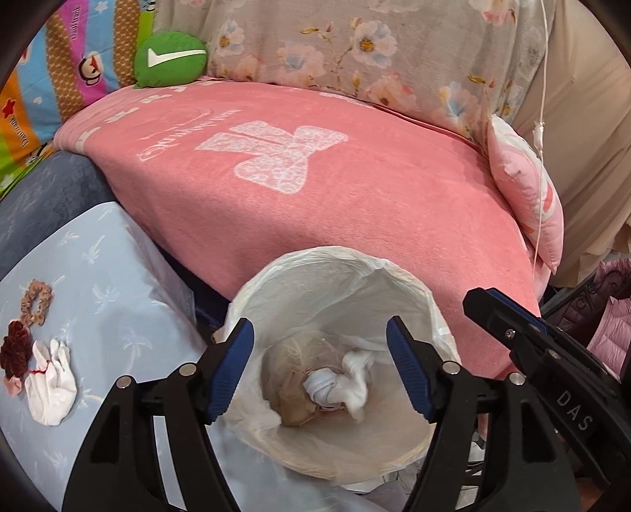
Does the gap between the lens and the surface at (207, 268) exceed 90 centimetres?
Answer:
nope
